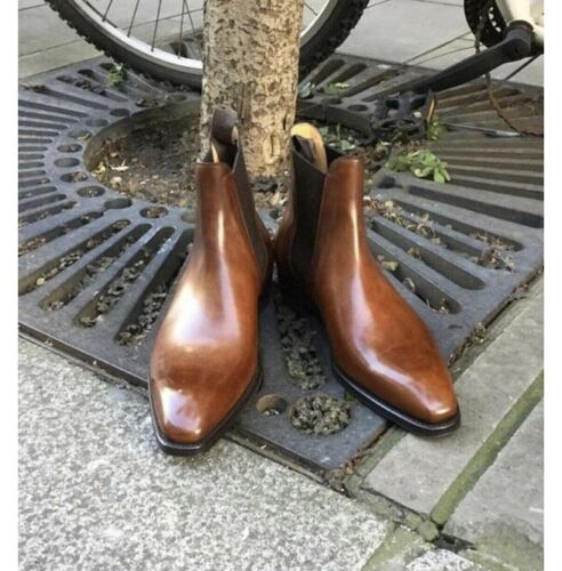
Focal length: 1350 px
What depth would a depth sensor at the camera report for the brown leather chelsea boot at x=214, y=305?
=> 111.7 centimeters
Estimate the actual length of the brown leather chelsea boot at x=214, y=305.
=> 28.0 centimeters
